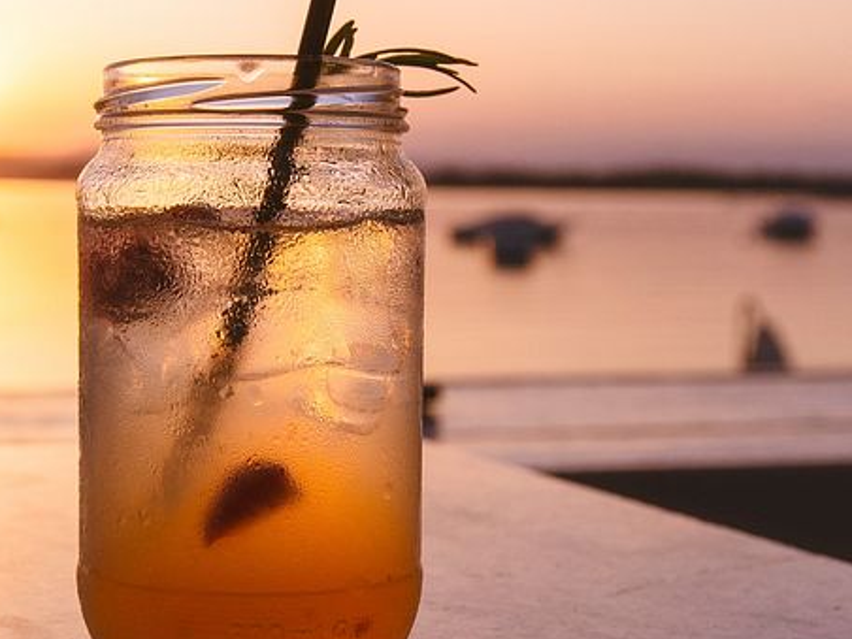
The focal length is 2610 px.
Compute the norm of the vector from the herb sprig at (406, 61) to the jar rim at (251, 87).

4.3 centimetres

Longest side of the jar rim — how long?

6.2 centimetres

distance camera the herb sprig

56.6 centimetres

